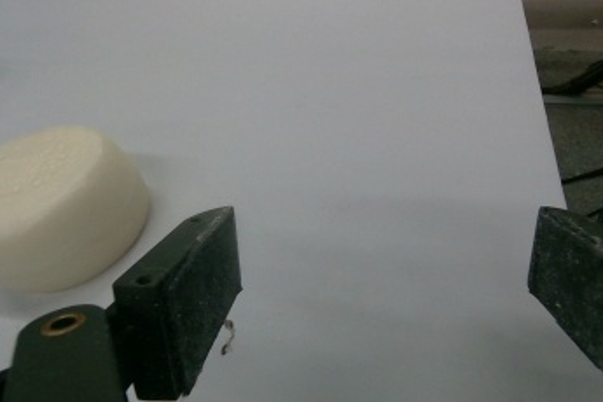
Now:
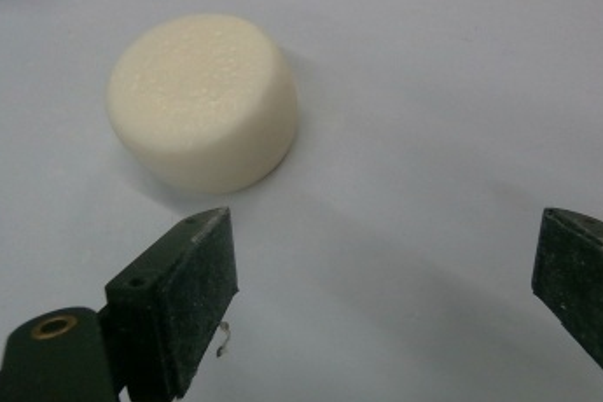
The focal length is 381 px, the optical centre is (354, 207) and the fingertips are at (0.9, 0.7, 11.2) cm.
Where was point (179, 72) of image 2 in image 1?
[5, 175]
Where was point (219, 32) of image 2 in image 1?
[50, 138]
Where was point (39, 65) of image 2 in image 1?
out of view
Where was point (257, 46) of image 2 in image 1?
[86, 139]
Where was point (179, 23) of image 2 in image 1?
[13, 140]
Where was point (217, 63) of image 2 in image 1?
[44, 159]
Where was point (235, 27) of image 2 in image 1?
[66, 131]
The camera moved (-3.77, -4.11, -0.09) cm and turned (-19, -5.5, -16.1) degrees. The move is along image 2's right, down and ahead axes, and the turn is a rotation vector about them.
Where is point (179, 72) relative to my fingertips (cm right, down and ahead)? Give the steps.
Same point in image 1: (5, 175)
Lens distortion: small
With the camera's turn undone = (5, 175) rotated by (19, 5.5, 16.1) degrees = (69, -51)
Disparity in y = -51 - 72 = -123 px
Pixels from centre = -51 - 207 = -258 px
Depth = (focal length * move down - pixels from centre * move ahead) / disparity = (381 * (-4.11) - (-258) * (-0.09)) / (-123) = (-1565.91 - 23.22) / (-123) = -1589.13 / (-123) = 12.9 cm
Right of the camera = (x - centre x) * depth / focal length = (179 - 354) * 12.9 / 381 = -5.9 cm
Down from the camera = (y - centre y) * depth / focal length = (72 - 207) * 12.9 / 381 = -4.6 cm
From the fingertips = (right, down, depth) - fingertips = (-5.9, -4.6, 12.9) - (0.9, 0.7, 11.2) = (-6.8, -5.3, 1.7) cm
Between the fingers? no
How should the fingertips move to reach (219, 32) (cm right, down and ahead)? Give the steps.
Same point in image 1: (50, 138)
Lens distortion: small
With the camera's turn undone = (50, 138) rotated by (19, 5.5, 16.1) degrees = (114, -84)
Disparity in y = -84 - 32 = -116 px
Pixels from centre = -84 - 207 = -291 px
Depth = (focal length * move down - pixels from centre * move ahead) / disparity = (381 * (-4.11) - (-291) * (-0.09)) / (-116) = (-1565.91 - 26.19) / (-116) = -1592.1 / (-116) = 13.7 cm
Right of the camera = (x - centre x) * depth / focal length = (219 - 354) * 13.7 / 381 = -4.9 cm
Down from the camera = (y - centre y) * depth / focal length = (32 - 207) * 13.7 / 381 = -6.3 cm
From the fingertips = (right, down, depth) - fingertips = (-4.9, -6.3, 13.7) - (0.9, 0.7, 11.2) = (-5.8, -7.0, 2.5) cm
Between the fingers? no
